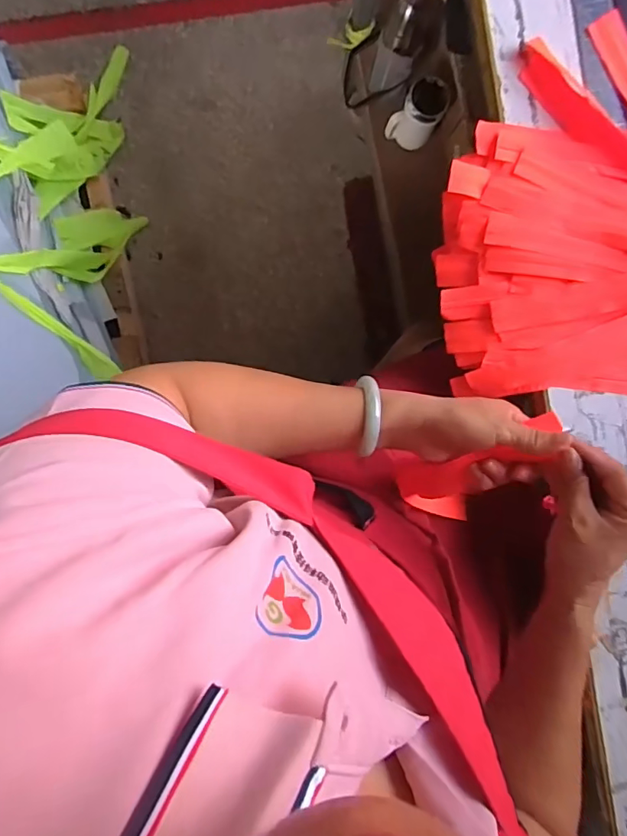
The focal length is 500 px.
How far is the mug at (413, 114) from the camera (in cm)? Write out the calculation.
Edge pixels: (441, 79), (398, 146)
Real size ≈ 15.6 cm
Apparent size = √((441 - 398)² + (146 - 79)²) = 80 px
Depth = focal length · real size / apparent size = 500 · 15.6 / 80 = 97.5 cm
